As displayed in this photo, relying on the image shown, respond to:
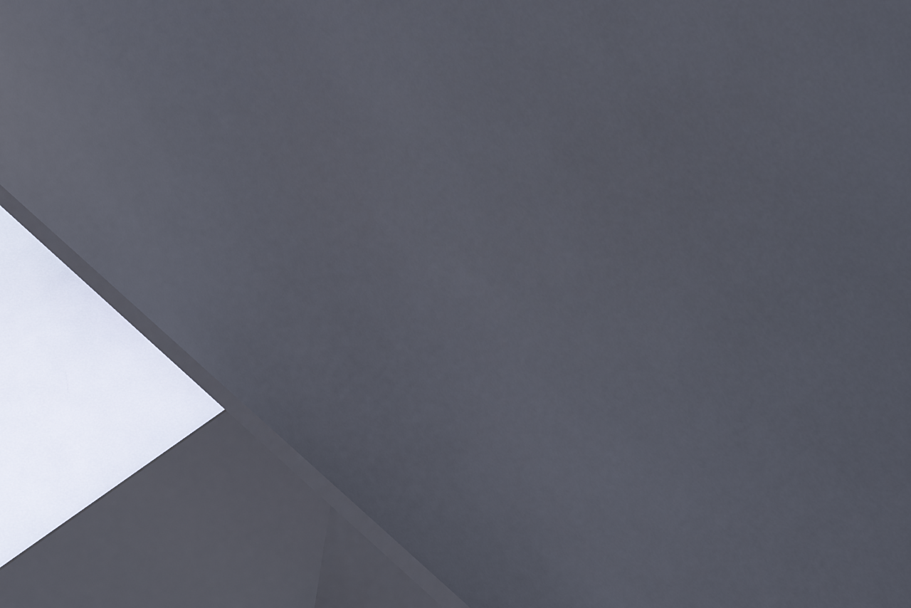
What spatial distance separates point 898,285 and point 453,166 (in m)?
0.108

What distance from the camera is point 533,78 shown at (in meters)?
0.352

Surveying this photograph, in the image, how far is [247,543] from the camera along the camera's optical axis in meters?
0.597

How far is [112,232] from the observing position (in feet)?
1.688

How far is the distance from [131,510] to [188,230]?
15.1 centimetres

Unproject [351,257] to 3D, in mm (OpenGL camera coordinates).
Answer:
(-25, 11, -432)

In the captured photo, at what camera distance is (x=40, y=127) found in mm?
513

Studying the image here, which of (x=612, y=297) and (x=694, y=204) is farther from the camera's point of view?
(x=612, y=297)

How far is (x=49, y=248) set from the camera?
0.551 metres

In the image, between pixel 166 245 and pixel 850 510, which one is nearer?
pixel 850 510

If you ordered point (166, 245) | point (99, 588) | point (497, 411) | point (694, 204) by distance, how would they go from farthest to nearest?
point (99, 588) → point (166, 245) → point (497, 411) → point (694, 204)

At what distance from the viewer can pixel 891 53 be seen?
0.288 metres

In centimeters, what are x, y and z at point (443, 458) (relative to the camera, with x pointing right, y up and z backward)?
(-0.3, -3.8, -45.0)

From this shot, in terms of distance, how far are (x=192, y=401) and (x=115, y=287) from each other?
119 mm

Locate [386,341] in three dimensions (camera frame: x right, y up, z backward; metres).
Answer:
(-0.017, -0.009, -0.440)

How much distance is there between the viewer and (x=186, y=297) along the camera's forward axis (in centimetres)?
50.3

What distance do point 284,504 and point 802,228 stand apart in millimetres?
321

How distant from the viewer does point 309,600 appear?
587mm

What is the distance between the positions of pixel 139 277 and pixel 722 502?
0.206 metres

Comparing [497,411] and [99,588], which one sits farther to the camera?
[99,588]

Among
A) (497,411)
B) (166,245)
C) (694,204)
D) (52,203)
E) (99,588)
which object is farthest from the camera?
(99,588)

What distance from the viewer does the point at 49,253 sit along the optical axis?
0.677 m

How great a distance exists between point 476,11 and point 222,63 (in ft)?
0.311
